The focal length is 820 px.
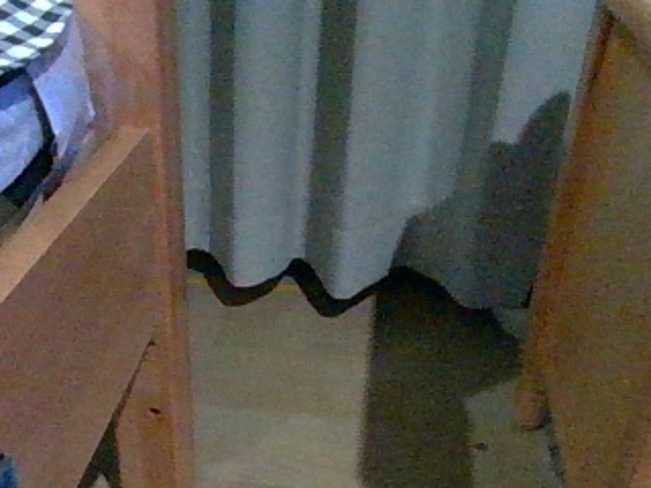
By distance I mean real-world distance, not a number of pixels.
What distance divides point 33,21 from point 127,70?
0.091 metres

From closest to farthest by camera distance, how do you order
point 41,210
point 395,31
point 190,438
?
point 41,210 → point 190,438 → point 395,31

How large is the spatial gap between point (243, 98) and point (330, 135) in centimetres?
11.6

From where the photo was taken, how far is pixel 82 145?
1.676 ft

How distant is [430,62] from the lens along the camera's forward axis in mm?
978

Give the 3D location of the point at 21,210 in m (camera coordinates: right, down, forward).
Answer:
(-0.168, -0.019, 0.441)

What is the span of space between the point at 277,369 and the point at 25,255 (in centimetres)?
60.9

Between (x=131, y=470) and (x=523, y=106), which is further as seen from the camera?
(x=523, y=106)

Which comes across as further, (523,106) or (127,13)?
(523,106)

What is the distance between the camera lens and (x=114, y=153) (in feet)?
1.679

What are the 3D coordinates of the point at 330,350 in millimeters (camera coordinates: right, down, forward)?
(6, 135, 1019)

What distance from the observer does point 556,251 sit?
74.3 centimetres

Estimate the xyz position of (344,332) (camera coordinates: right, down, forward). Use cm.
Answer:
(2.4, 11.6, 106.0)

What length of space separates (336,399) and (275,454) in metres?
0.119

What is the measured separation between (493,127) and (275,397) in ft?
1.295

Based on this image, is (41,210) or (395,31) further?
(395,31)

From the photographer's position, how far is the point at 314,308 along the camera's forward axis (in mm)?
1111

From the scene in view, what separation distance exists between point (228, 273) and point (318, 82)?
27.6cm

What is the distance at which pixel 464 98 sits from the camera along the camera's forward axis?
1.003 meters

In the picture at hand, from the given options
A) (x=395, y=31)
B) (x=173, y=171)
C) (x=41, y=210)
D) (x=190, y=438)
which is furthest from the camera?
(x=395, y=31)

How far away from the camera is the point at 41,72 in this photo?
0.447 metres

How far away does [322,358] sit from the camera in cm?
100.0

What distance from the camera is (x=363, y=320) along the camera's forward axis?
1.088 m
